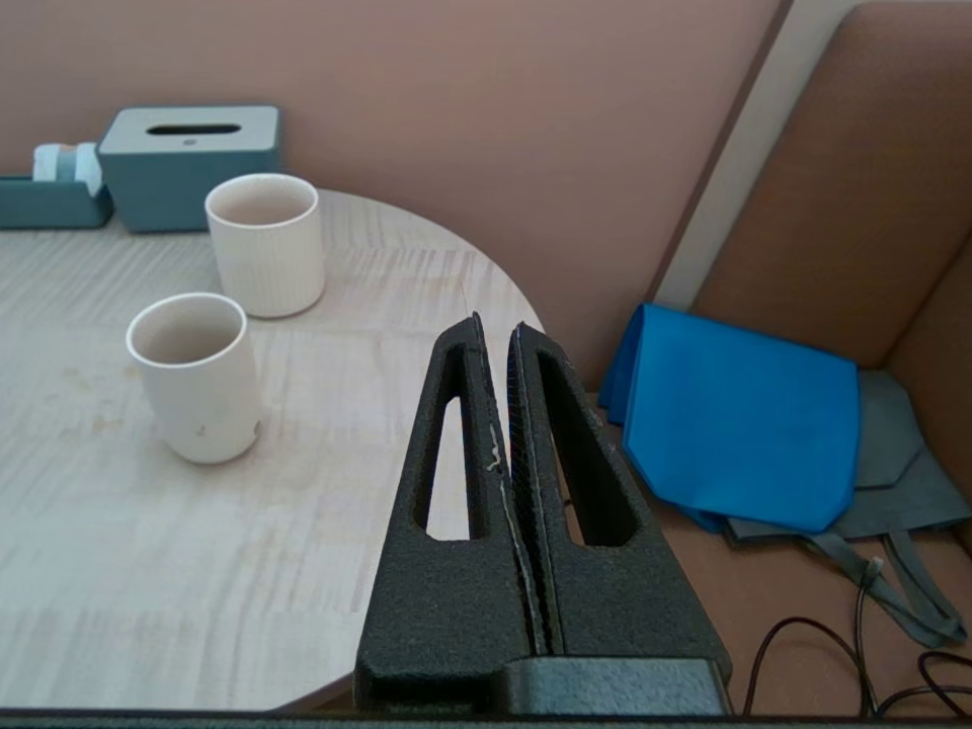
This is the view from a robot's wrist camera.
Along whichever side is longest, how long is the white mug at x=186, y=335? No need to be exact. Approx. 5 in.
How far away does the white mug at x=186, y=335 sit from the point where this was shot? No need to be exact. Approx. 17 in.
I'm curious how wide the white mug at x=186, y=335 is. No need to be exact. Approx. 3 in.
